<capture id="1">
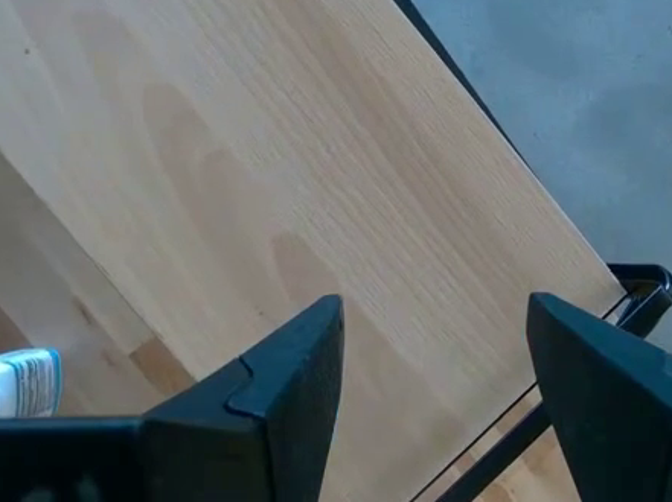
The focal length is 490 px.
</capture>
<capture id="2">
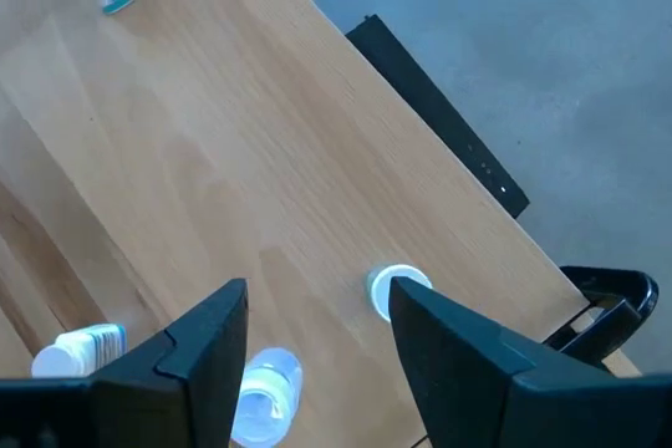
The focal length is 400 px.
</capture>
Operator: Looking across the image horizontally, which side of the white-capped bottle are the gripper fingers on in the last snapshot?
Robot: Right.
